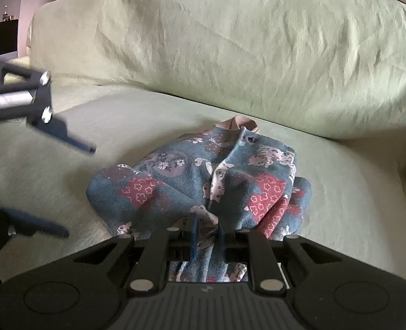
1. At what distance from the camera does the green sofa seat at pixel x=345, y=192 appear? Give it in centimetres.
27.7 cm
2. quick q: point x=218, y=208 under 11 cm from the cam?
no
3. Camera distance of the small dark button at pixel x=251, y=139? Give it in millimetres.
227 mm
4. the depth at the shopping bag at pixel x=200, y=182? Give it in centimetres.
19.6 cm
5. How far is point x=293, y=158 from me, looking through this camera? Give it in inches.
9.0 in
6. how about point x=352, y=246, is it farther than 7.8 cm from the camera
yes
